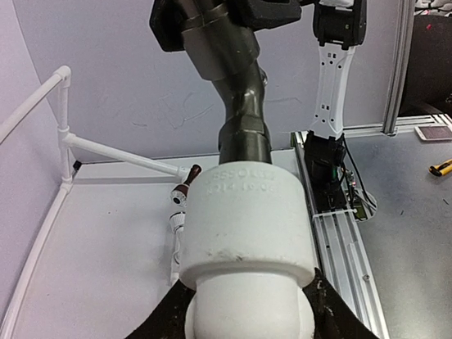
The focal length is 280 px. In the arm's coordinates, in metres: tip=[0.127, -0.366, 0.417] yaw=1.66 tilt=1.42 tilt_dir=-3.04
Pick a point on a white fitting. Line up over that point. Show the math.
White fitting: at (246, 224)
Spot straight below the gripper: (255, 278)
Error right in the image ≈ 0.002 m
Error up in the image ≈ -0.004 m
Image right, in the arm's axes = (cos(yaw), sin(yaw)) = (cos(1.66), sin(1.66)) = (-0.089, 0.996)
Image up, in the arm's axes = (-sin(yaw), cos(yaw)) = (-0.996, -0.089)
Move = error right * image right + error up * image up = 0.002 * (-0.089, 0.996) + (-0.004) * (-0.996, -0.089) = (0.004, 0.002) m
New position = tip + move = (0.127, -0.366) + (0.004, 0.002) = (0.131, -0.364) m
Distance to move = sqrt(0.004^2 + 0.002^2) = 0.004 m
Lined up already (within 0.02 m)? 0.004 < 0.02, so yes
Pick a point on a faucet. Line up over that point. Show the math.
Faucet: at (237, 85)
Spot straight below the gripper: (255, 278)
Error right in the image ≈ -0.003 m
Error up in the image ≈ 0.057 m
Image right, in the arm's axes = (cos(yaw), sin(yaw)) = (cos(1.66), sin(1.66)) = (-0.089, 0.996)
Image up, in the arm's axes = (-sin(yaw), cos(yaw)) = (-0.996, -0.089)
Move = error right * image right + error up * image up = -0.003 * (-0.089, 0.996) + 0.057 * (-0.996, -0.089) = (-0.057, -0.008) m
New position = tip + move = (0.127, -0.366) + (-0.057, -0.008) = (0.070, -0.374) m
Distance to move = sqrt((-0.057)^2 + (-0.008)^2) = 0.058 m
Lined up already (within 0.02 m)? 0.058 >= 0.02, so no
